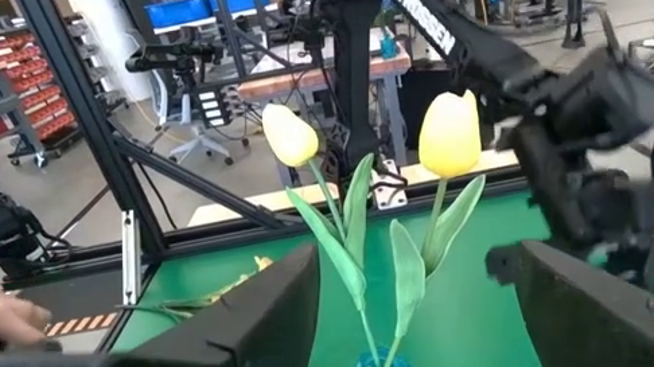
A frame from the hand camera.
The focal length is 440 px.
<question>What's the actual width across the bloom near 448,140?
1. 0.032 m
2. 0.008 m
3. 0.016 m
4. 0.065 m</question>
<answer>1</answer>
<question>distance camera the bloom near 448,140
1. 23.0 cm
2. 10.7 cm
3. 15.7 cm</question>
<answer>1</answer>
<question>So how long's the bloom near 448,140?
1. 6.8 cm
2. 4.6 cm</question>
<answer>2</answer>
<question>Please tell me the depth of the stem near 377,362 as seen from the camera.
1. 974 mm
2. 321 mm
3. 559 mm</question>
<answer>2</answer>
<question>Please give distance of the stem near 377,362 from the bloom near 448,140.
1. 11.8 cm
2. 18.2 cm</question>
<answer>2</answer>
